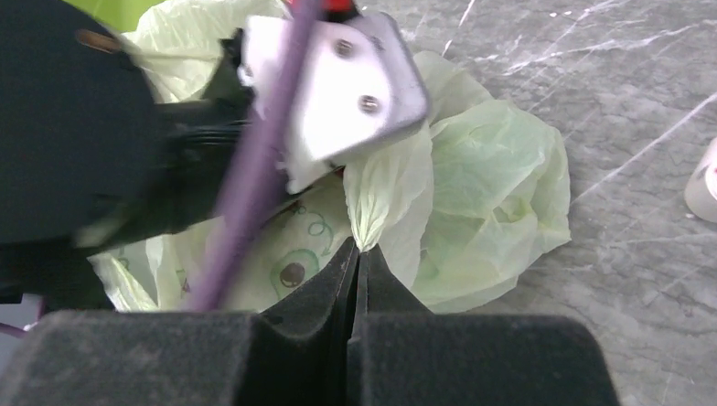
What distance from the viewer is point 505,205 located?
244 mm

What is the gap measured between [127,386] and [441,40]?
358 mm

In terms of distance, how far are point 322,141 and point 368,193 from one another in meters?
0.03

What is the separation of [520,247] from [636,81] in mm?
152

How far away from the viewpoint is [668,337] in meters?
0.23

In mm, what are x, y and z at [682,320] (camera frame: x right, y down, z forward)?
(196, 71, 229)

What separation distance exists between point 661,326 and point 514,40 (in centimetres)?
23.0

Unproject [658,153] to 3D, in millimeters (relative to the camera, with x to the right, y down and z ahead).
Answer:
(201, -33, 254)

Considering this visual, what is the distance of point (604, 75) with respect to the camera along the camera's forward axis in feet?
0.91

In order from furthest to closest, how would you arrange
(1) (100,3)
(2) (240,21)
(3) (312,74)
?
(1) (100,3) > (2) (240,21) > (3) (312,74)

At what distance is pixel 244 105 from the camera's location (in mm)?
185

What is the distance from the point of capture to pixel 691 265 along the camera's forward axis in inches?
9.18

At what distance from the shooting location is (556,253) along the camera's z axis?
266 millimetres

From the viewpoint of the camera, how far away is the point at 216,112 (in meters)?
0.17

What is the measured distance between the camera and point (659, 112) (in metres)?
0.26

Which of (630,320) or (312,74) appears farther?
(630,320)

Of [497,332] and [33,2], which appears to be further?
[33,2]

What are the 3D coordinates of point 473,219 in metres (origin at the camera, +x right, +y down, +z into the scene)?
(0.069, 0.010, 0.235)

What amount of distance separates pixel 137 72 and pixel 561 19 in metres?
0.31

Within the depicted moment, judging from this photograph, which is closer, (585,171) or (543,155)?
(543,155)

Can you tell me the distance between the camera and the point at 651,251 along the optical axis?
0.24m

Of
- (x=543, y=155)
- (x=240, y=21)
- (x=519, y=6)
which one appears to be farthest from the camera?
(x=519, y=6)
